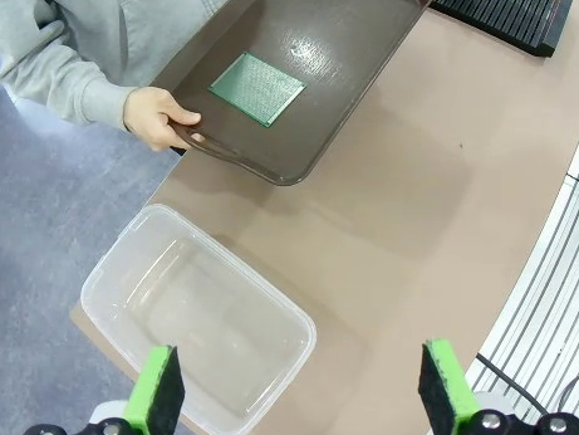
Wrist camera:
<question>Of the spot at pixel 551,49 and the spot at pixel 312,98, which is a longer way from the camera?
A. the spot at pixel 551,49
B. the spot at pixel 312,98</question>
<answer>A</answer>
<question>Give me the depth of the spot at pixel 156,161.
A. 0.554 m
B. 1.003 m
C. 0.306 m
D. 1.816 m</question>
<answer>D</answer>
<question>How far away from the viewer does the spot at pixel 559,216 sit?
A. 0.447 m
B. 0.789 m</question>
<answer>B</answer>
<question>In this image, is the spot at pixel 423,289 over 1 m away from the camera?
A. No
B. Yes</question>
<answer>A</answer>
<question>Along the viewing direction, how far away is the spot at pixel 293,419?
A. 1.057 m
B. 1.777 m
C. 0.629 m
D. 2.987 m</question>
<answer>C</answer>
